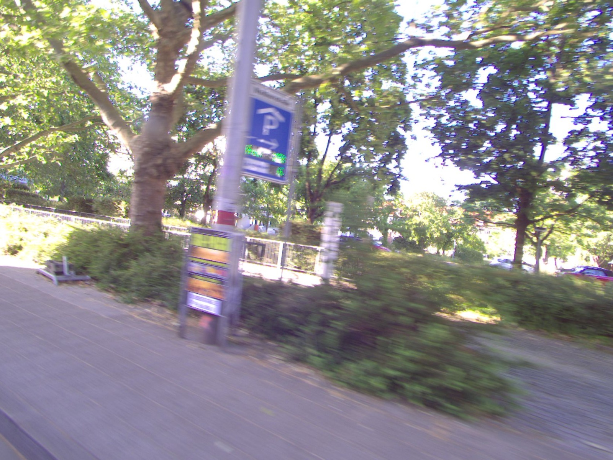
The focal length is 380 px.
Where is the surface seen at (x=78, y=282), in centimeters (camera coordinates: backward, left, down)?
(-668, 395, 88)

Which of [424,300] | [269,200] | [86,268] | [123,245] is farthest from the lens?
[269,200]

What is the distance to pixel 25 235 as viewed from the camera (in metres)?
9.03

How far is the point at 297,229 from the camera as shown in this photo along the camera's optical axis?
45.1 ft

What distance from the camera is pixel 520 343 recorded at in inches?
264

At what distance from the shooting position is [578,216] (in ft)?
69.9

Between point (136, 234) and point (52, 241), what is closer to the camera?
point (136, 234)

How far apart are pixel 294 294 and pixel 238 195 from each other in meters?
1.59

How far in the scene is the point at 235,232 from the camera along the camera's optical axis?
14.4 feet

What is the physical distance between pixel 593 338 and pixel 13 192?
1343 inches

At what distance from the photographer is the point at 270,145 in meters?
6.77

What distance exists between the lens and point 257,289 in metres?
5.19

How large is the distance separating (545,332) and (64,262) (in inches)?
375

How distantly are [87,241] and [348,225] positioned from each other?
579 cm

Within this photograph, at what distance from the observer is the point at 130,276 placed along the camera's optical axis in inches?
246

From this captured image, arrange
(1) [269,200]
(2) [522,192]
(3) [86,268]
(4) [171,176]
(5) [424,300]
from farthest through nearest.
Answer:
(1) [269,200]
(2) [522,192]
(4) [171,176]
(3) [86,268]
(5) [424,300]

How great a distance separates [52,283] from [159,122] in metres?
3.34

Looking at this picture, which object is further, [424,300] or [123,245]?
[123,245]

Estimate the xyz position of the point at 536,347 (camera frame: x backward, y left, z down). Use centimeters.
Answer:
(-657, -410, 201)

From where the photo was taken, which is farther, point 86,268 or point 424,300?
point 86,268

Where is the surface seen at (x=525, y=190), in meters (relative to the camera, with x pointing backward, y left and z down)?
(-13.01, -7.65, -1.34)

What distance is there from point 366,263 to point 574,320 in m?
5.78

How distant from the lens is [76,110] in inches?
808
